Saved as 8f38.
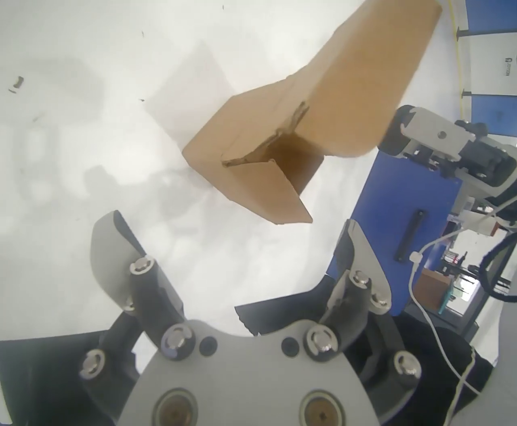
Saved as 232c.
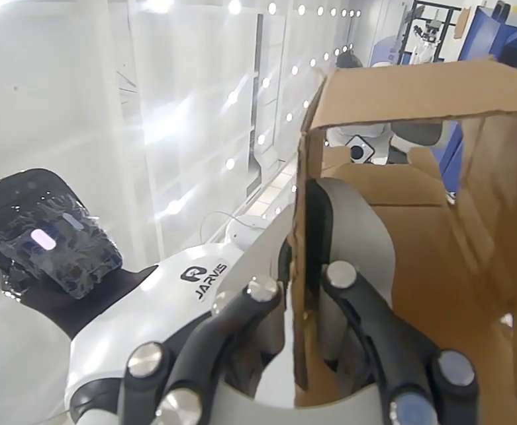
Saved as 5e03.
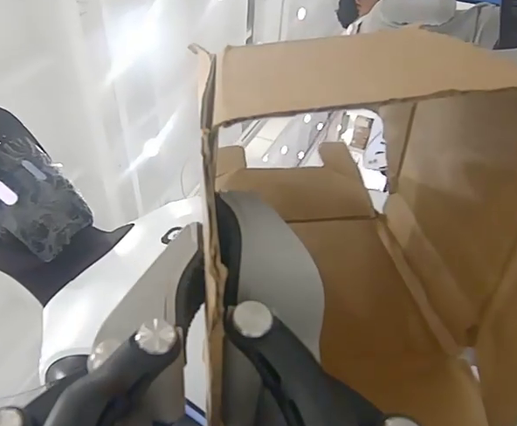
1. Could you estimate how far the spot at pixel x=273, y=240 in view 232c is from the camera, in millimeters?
I'd say 107 millimeters.
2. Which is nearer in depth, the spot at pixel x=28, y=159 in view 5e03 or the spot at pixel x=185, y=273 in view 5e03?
That would be the spot at pixel x=185, y=273 in view 5e03.
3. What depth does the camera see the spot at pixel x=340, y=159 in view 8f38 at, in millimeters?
Roughly 343 millimeters.
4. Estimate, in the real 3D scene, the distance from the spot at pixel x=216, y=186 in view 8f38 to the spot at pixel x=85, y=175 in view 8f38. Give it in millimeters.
107 millimeters
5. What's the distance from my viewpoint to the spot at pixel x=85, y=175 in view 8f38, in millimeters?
Estimated at 145 millimeters.
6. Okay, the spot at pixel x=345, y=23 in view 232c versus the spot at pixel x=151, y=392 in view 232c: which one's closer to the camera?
I'd say the spot at pixel x=151, y=392 in view 232c.
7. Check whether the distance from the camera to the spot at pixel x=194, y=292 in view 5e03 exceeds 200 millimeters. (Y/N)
N.
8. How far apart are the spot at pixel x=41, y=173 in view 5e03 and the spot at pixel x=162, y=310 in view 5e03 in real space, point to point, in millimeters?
About 476 millimeters, straight-line.
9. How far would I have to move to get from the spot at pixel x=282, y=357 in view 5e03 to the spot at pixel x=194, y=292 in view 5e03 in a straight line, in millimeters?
It comes to 31 millimeters.
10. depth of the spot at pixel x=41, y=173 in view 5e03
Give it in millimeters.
About 494 millimeters.
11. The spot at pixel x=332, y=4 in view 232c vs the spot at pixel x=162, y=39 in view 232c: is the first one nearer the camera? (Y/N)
N.
